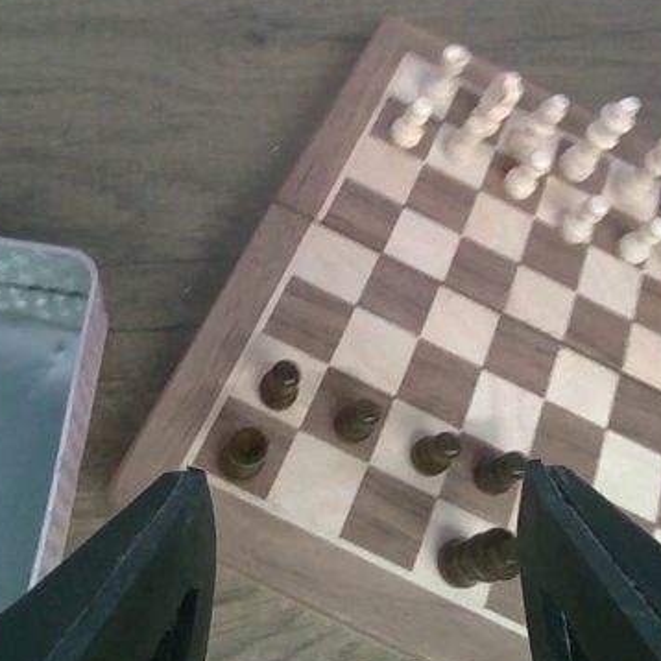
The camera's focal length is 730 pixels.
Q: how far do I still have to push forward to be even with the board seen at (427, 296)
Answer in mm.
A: 214 mm
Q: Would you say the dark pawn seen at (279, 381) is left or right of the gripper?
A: left
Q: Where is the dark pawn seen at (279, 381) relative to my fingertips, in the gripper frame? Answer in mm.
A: left by 32 mm / down by 85 mm / forward by 149 mm
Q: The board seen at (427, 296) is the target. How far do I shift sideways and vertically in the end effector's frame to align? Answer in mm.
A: right by 28 mm / down by 85 mm
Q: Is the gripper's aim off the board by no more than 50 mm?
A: nope
